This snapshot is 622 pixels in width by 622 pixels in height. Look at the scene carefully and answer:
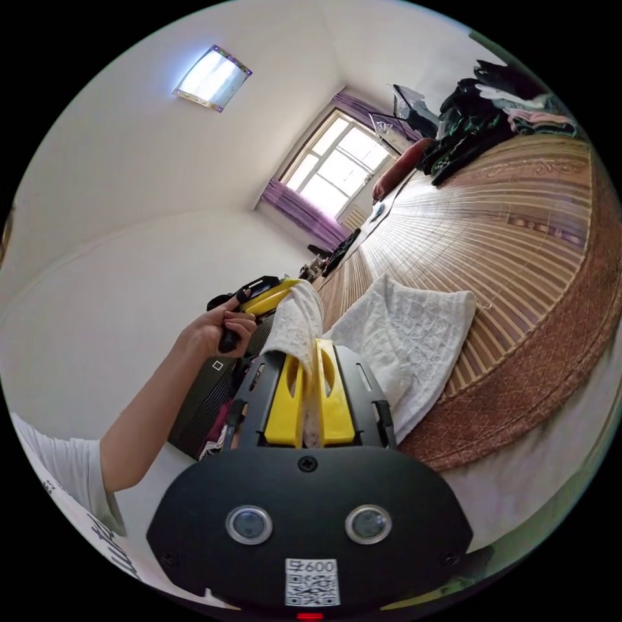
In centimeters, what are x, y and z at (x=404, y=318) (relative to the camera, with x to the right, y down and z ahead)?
(21.8, -0.2, 37.3)

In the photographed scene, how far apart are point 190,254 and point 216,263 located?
549 millimetres

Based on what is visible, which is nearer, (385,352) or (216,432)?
(385,352)

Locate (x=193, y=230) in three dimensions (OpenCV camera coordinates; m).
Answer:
(-2.642, -2.076, 3.488)

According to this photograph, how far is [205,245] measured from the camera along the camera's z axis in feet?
11.285

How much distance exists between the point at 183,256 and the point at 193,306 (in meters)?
1.249

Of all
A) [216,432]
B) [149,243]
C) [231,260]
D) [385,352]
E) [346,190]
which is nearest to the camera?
[385,352]

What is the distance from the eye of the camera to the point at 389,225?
1.035 m

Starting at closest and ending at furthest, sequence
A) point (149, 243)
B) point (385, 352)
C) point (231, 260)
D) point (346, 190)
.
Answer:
point (385, 352), point (149, 243), point (231, 260), point (346, 190)

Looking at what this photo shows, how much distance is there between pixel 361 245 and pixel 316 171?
237.04 inches

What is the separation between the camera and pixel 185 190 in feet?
10.219

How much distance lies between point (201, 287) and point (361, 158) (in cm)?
645.8

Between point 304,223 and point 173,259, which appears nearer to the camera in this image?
point 173,259

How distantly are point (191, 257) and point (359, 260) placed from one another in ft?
10.720

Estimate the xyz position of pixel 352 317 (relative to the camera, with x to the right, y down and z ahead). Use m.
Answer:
(0.151, -0.008, 0.592)

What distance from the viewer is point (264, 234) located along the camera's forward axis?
529.9 cm

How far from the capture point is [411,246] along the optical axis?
0.595 m

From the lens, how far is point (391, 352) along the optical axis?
331mm

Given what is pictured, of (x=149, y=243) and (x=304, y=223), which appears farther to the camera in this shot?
(x=304, y=223)

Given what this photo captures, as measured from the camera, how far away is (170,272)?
8.273 feet

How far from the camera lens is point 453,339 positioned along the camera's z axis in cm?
23.7

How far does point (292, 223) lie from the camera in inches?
240.80

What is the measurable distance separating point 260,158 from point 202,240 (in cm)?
331.9
